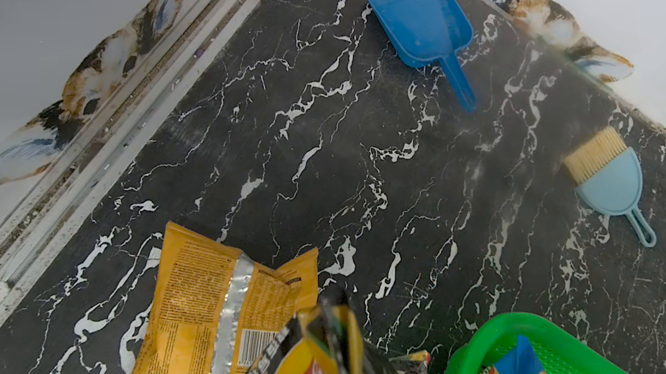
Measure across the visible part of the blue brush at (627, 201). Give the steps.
Actual size ≈ 15.6 cm
Edge pixels: (584, 144), (656, 239)
Apparent size = √((656 − 584)² + (239 − 144)²) = 119 px
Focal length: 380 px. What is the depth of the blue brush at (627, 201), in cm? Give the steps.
Depth = focal length × actual size / apparent size = 380 × 15.6 / 119 = 49.8 cm
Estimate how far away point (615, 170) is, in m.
0.530
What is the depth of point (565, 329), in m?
0.455
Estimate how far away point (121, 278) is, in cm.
35.5
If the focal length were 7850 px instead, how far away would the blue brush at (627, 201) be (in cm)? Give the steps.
Depth = focal length × actual size / apparent size = 7850 × 15.6 / 119 = 1029.1 cm
